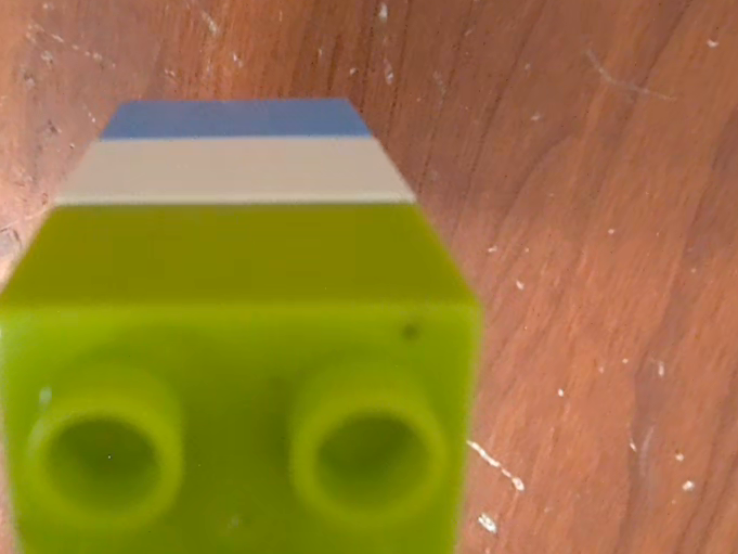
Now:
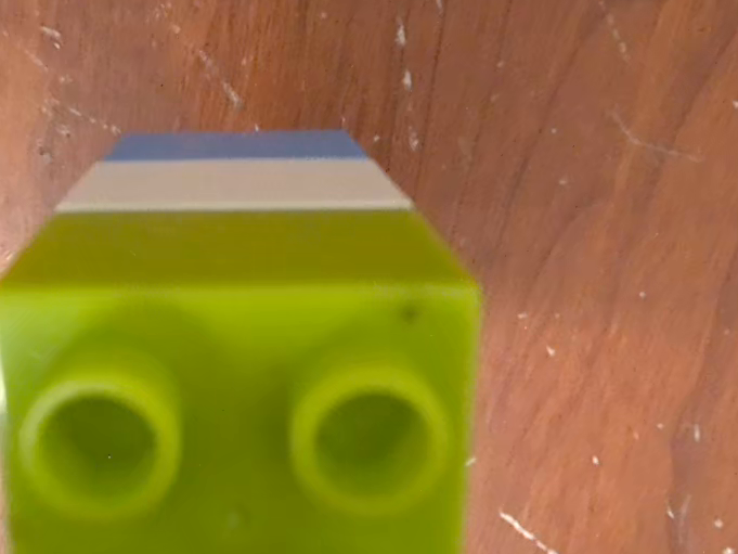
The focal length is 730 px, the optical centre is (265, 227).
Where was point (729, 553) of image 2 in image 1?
[689, 486]
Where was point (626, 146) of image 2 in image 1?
[600, 84]
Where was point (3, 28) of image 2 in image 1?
out of view
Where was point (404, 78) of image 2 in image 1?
[380, 10]
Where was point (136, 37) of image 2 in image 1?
out of view
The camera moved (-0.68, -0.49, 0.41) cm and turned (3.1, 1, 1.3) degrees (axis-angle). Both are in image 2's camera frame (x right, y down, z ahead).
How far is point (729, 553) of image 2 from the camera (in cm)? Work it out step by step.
Match in image 1: (689, 486)
Lens distortion: small, but non-square pixels can throw off triangulation
Estimated depth: about 15.6 cm
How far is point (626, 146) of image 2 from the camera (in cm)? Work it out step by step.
Match in image 1: (600, 84)
Lens distortion: small, but non-square pixels can throw off triangulation
Estimated depth: about 13.2 cm
